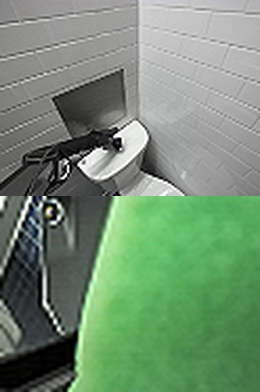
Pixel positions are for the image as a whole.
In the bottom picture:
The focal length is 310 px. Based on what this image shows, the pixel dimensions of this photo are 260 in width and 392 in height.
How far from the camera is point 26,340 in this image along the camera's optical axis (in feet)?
3.985

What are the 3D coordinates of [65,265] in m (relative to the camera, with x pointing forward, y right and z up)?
(0.651, -0.137, 0.061)

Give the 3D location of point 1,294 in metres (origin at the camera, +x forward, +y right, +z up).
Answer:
(1.253, -0.535, 0.000)

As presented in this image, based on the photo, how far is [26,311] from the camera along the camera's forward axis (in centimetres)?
118.5

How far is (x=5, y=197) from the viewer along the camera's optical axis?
1.013 m

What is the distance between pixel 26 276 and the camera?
45.29 inches

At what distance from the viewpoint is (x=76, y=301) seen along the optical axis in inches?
25.26

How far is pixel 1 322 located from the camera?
0.854m

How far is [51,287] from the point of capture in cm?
68.2

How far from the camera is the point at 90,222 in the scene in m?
0.605

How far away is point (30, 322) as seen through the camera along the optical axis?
1186 mm

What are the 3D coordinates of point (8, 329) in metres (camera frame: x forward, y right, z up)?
(0.856, -0.344, -0.102)
